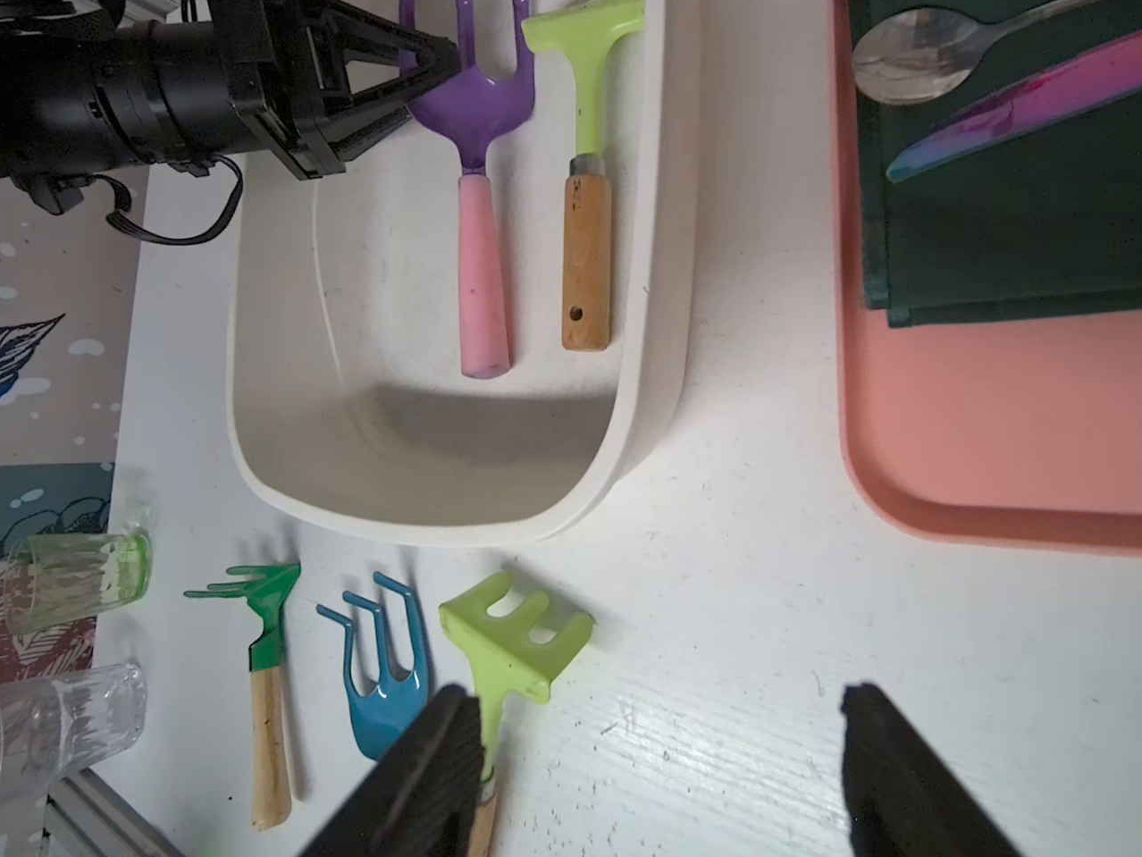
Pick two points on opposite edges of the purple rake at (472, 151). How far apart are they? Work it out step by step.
Actual size ≈ 18.7 cm
Edge pixels: (472, 13), (472, 377)
Size in pixels = 377 - 13 = 364 px
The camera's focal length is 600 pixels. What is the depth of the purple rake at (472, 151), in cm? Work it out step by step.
Depth = focal length · actual size / size in pixels = 600 · 18.7 / 364 = 30.8 cm
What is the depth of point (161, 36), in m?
0.261
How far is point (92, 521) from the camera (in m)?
0.631
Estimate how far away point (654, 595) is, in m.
0.283
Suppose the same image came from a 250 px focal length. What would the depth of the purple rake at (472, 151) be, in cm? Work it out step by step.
Depth = focal length · actual size / size in pixels = 250 · 18.7 / 364 = 12.8 cm
